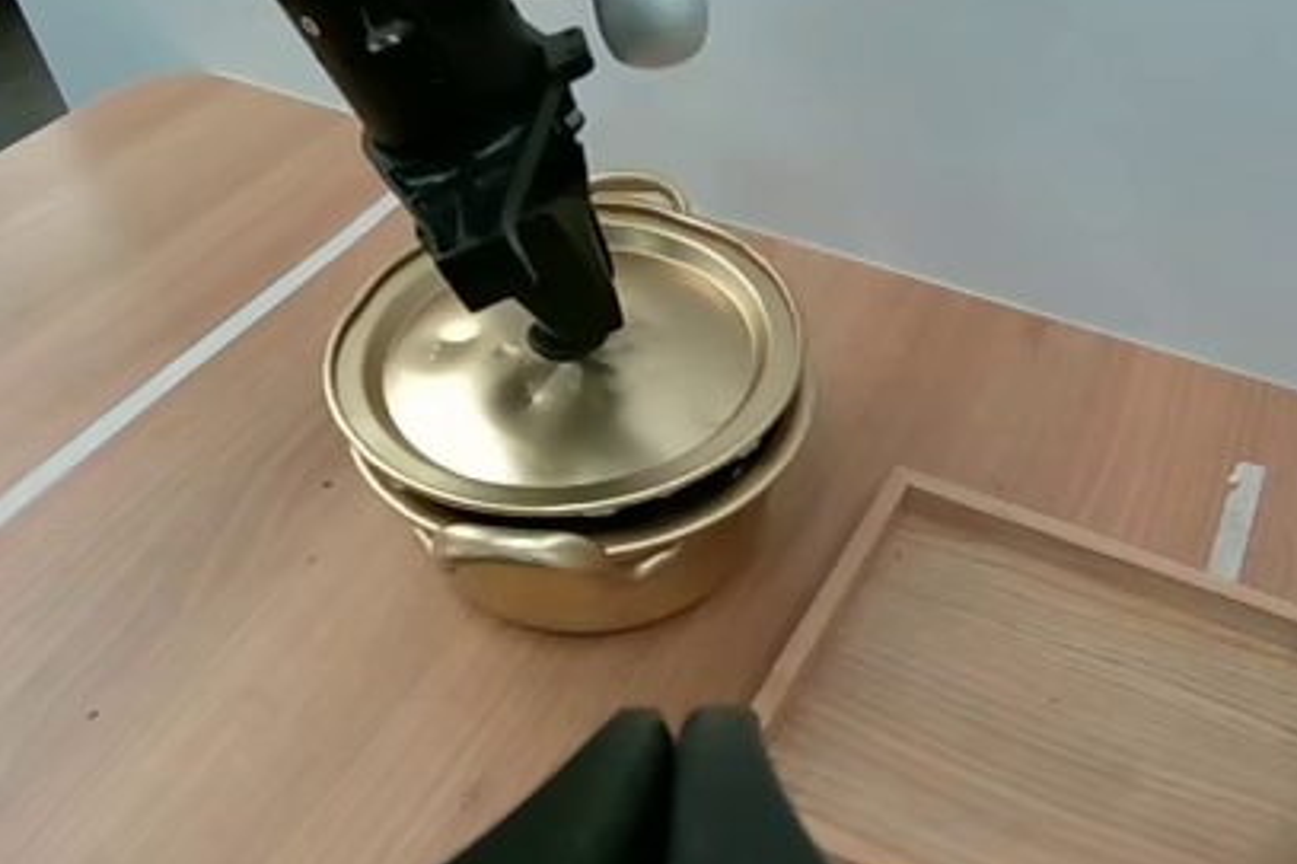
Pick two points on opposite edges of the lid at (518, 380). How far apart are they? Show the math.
True span ≈ 16.6 cm
Opposite edges: (345, 431), (791, 300)
Span in pixels = √((791 - 345)² + (431 - 300)²) = 465 px
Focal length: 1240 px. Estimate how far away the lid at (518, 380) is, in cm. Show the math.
Depth = focal length × true span / span in pixels = 1240 × 16.6 / 465 = 44.3 cm
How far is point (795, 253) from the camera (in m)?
0.63
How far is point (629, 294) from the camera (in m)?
0.48
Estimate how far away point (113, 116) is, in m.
0.71
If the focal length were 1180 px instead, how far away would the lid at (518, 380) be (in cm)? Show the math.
Depth = focal length × true span / span in pixels = 1180 × 16.6 / 465 = 42.1 cm
